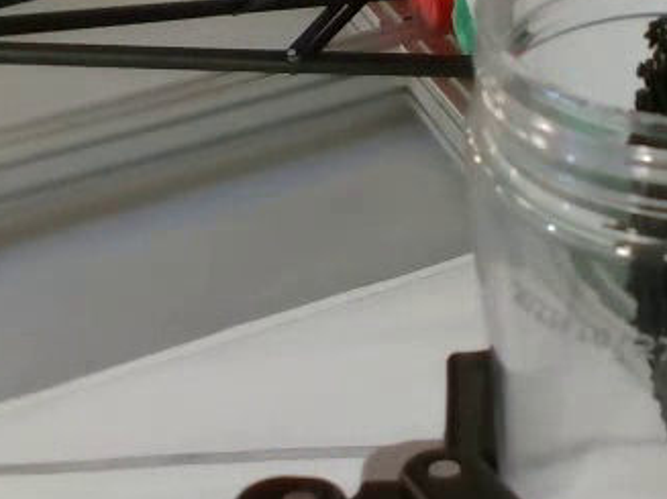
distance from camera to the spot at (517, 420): 16.5 centimetres
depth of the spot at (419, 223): 101.2 centimetres
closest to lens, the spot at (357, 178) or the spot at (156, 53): the spot at (156, 53)
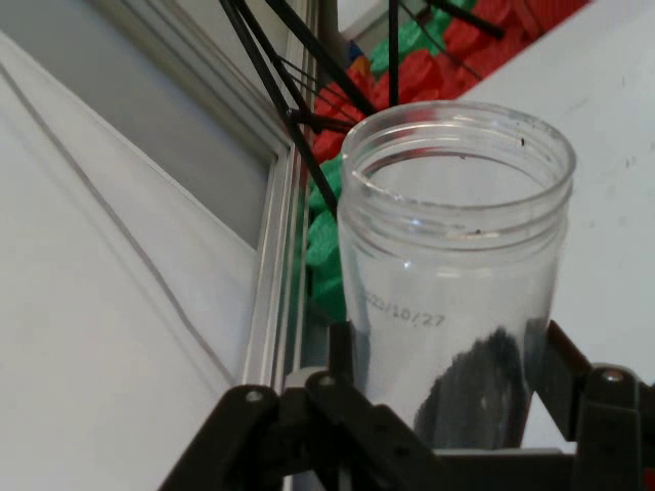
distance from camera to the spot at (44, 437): 55.7 centimetres
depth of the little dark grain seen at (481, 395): 15.9 centimetres
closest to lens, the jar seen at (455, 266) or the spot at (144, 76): the jar seen at (455, 266)
